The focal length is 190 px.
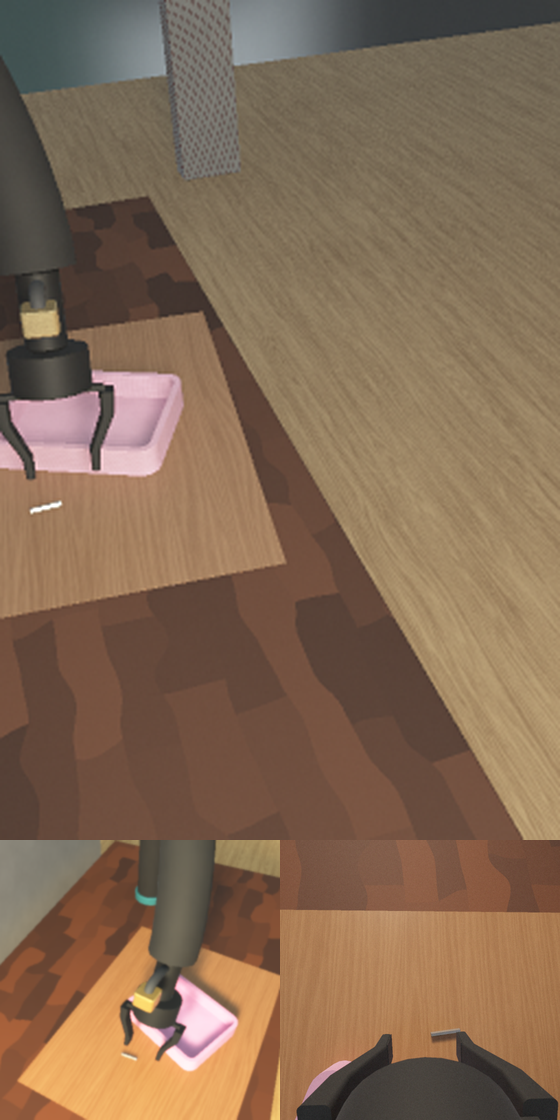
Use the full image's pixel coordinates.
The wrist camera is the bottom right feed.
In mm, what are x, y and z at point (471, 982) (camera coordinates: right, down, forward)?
(59, 3, 222)

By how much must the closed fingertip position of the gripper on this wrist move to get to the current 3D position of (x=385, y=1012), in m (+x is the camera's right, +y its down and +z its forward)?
(-0.042, -0.022, 0.041)

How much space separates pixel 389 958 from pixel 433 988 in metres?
0.061

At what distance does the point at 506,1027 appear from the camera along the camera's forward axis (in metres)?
0.216

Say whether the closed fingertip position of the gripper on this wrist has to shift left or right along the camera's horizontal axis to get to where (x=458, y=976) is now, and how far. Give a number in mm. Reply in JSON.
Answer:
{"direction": "right", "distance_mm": 40}

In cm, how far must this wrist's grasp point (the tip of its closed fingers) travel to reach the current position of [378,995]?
7.7

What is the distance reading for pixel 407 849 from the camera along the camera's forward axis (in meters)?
0.245

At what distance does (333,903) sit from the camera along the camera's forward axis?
9.04 inches

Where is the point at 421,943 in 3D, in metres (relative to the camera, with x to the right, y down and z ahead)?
(0.002, -0.042, 0.227)

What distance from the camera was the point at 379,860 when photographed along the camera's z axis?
0.791 feet

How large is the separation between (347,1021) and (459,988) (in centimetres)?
12.8

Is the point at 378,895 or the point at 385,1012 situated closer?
the point at 385,1012

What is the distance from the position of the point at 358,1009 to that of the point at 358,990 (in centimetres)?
2.1

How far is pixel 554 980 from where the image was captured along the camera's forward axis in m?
0.227

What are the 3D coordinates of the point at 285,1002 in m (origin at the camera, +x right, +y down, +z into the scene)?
(-0.145, 0.024, 0.209)

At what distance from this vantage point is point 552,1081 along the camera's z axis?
210 millimetres

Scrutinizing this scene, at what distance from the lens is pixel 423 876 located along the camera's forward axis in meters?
0.241

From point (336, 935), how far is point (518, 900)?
0.737ft

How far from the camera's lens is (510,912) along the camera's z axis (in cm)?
23.8

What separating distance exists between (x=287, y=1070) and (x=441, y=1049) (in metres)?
0.160

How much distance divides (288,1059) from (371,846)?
0.863 feet

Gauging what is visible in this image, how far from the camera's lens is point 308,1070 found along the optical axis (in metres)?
0.200
